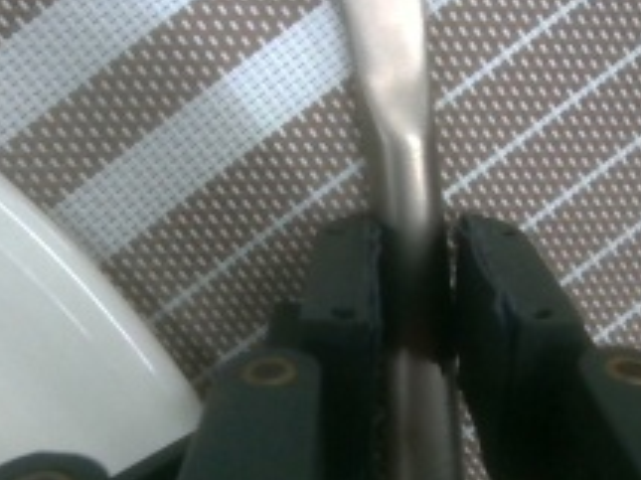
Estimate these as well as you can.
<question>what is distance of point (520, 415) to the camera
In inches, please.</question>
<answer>2.8 inches</answer>
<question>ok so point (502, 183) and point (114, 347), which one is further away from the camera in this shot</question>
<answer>point (502, 183)</answer>
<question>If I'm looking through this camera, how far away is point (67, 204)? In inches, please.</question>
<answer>4.1 inches</answer>
